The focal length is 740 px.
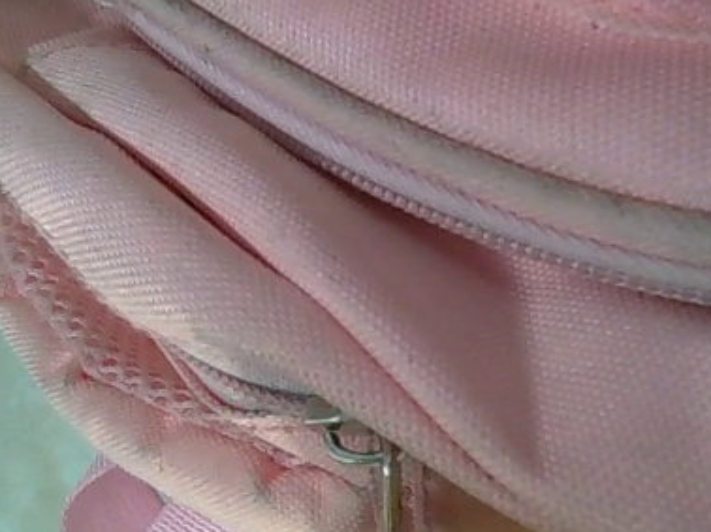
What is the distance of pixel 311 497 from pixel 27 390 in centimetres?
14.0

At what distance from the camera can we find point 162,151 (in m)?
0.100

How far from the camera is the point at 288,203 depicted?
0.094 meters

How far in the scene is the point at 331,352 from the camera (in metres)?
0.088

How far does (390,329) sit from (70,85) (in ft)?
0.199

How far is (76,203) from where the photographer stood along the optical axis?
99 millimetres

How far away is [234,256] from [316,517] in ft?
0.134

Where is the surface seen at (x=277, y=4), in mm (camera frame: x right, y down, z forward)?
(-10, -33, 97)

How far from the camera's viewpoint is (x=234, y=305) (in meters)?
0.091

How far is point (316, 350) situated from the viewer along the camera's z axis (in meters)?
0.089

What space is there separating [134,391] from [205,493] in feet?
0.063

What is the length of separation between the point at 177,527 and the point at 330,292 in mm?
86

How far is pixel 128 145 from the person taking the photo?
10.4 centimetres

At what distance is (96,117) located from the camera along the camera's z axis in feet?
0.350

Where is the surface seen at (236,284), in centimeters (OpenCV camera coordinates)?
(-1.5, 0.2, 9.2)

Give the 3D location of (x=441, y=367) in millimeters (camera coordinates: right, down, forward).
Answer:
(10, 12, 85)

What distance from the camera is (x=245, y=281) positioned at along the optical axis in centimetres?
9.2
